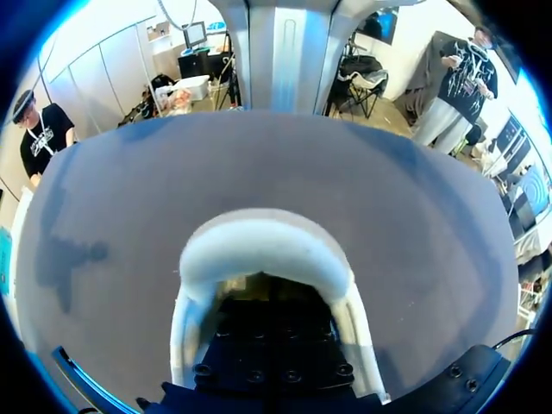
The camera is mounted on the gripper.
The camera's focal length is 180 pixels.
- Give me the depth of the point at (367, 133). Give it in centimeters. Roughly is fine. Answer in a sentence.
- From where the picture was taken, the point at (367, 133) is about 25 centimeters away.
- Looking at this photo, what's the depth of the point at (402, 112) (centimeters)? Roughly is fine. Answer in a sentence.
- Relative to the camera, the point at (402, 112) sits at a depth of 190 centimeters.
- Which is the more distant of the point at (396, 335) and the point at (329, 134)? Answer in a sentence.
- Between the point at (396, 335) and the point at (329, 134), the greater distance from the camera belongs to the point at (329, 134).
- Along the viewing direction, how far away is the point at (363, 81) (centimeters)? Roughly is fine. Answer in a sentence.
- The point at (363, 81) is at a depth of 126 centimeters.
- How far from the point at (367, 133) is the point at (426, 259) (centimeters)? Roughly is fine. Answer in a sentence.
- distance from the point at (426, 259) to the point at (367, 133) is roughly 21 centimeters
